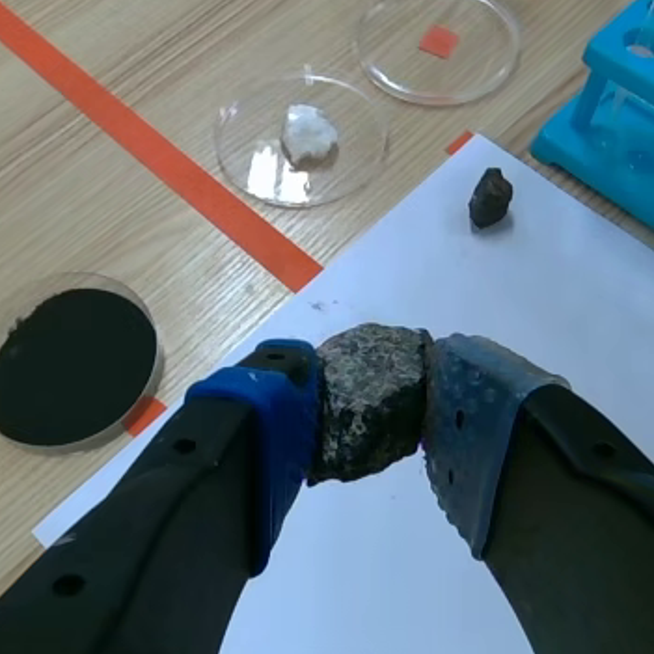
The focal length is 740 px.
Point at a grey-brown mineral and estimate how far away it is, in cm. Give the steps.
Location: (373, 382)
Edges: (323, 402), (426, 408)
Apparent size = sqrt((426 - 323)**2 + (408 - 402)**2) = 103 px
True size ~ 1.9 cm
Depth = focal length * true size / apparent size = 740 * 1.9 / 103 = 13.7 cm
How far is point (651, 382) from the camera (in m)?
0.325
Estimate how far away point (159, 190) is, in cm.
38.2
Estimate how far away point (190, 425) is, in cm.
10.5
